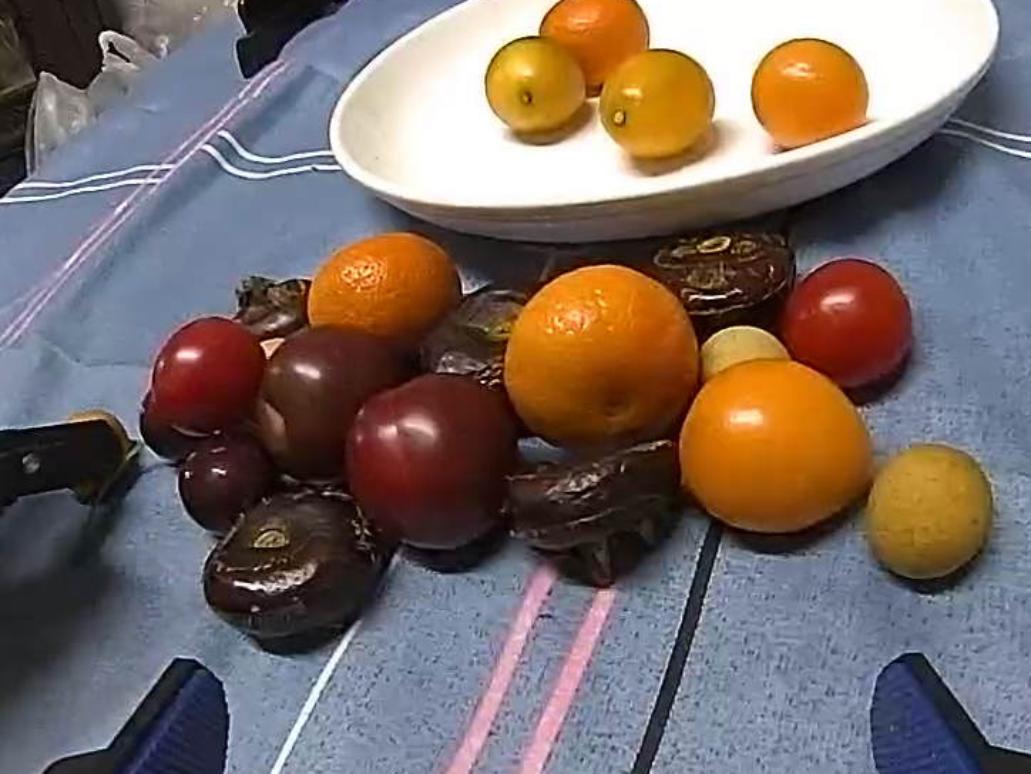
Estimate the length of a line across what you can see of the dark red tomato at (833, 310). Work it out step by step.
Actual span ≈ 3.1 cm
Edges: (793, 286), (907, 354)
Span in the image = √((907 − 793)² + (354 − 286)²) = 133 px
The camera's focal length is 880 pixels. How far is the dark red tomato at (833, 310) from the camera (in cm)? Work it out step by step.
Depth = focal length × actual span / span in the image = 880 × 3.1 / 133 = 20.5 cm
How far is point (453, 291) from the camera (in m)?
0.241
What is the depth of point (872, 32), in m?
0.313
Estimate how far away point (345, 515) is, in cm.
19.2
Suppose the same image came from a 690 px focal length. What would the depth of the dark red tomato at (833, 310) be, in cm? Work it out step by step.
Depth = focal length × actual span / span in the image = 690 × 3.1 / 133 = 16.1 cm
